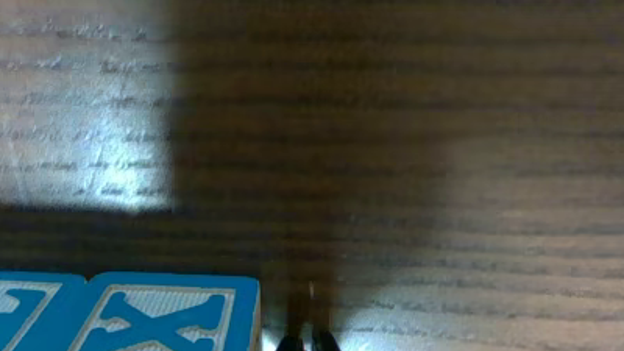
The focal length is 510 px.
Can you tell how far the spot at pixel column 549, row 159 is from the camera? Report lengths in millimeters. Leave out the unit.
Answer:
84
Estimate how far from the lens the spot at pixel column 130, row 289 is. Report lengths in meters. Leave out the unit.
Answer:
0.089
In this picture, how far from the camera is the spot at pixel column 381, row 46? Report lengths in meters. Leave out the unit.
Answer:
0.077
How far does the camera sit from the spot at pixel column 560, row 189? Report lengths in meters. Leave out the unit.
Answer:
0.086
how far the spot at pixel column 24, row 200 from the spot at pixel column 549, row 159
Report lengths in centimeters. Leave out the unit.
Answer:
9.0
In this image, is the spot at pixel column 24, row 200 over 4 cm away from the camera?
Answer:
yes
